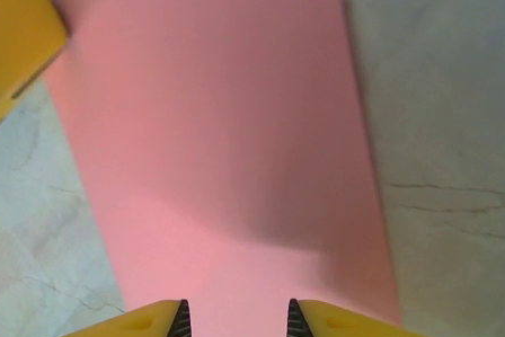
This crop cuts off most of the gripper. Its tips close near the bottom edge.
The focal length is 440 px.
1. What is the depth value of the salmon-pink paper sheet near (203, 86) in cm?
10 centimetres
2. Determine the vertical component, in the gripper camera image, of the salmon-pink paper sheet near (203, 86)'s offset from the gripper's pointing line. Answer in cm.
up: 4 centimetres
